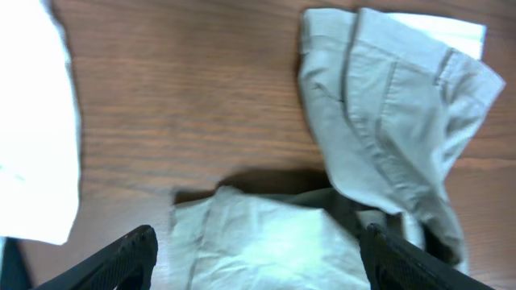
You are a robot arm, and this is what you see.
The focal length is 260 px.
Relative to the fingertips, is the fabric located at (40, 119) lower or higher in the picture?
The fabric located at (40, 119) is higher in the picture.
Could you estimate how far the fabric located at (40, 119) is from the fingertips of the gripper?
0.254m, roughly.
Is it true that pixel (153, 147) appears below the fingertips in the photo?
No.
